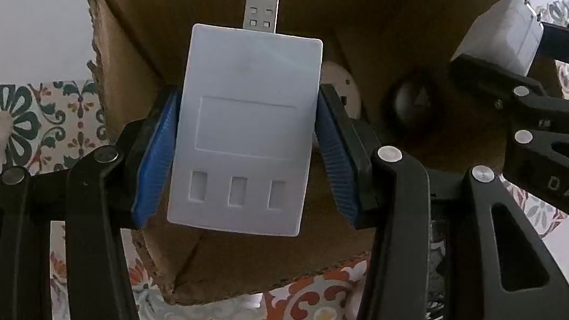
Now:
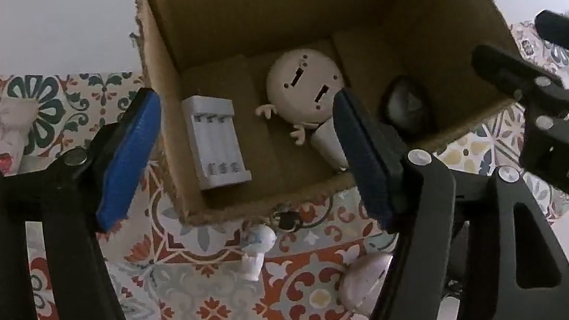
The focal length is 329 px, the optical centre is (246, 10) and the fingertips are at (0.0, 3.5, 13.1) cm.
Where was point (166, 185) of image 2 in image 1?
[145, 264]
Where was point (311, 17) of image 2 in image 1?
[312, 13]
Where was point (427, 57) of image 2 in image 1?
[442, 52]
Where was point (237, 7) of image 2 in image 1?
[223, 9]
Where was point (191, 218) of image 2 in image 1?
[176, 293]
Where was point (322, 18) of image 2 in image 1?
[325, 14]
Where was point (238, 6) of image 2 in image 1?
[225, 8]
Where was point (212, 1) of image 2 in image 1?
[192, 5]
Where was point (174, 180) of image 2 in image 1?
[152, 255]
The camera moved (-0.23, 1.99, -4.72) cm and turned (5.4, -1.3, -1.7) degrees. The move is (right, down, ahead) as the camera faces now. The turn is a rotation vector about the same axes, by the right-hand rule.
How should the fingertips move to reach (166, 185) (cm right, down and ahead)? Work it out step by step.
Same point in image 1: (145, 264)
Lens distortion: too large to triangulate
Depth by eye ≈ 12.9 cm
Right of the camera ≈ -3.6 cm
Down from the camera ≈ 7.9 cm
From the fingertips = (right, down, depth) − fingertips = (-3.6, 7.9, 12.9) − (0.0, 3.5, 13.1) = (-3.6, 4.4, -0.2) cm
Is that point where the fingertips would close? no
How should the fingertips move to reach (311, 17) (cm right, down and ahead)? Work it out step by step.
Same point in image 1: (312, 13)
Lens distortion: small
Without the rotation = (312, 13) rotated by (-5.4, 1.3, 1.7) degrees = (320, 46)
Disparity in y = 46 − 17 = 29 px
Pixels from centre = 46 − 10 = 36 px
Depth = (focal length × move down − pixels from centre × move ahead) / disparity = (329 × 1.99 − 36 × (-4.72)) / 29 = (654.71 − (-169.92)) / 29 = 824.63 / 29 = 28.4 cm
Right of the camera = (x − centre x) × depth / focal length = (311 − 246) × 28.4 / 329 = 5.6 cm
Down from the camera = (y − centre y) × depth / focal length = (17 − 10) × 28.4 / 329 = 0.6 cm
From the fingertips = (right, down, depth) − fingertips = (5.6, 0.6, 28.4) − (0.0, 3.5, 13.1) = (5.6, -2.9, 15.3) cm
Is that point where the fingertips would close? no
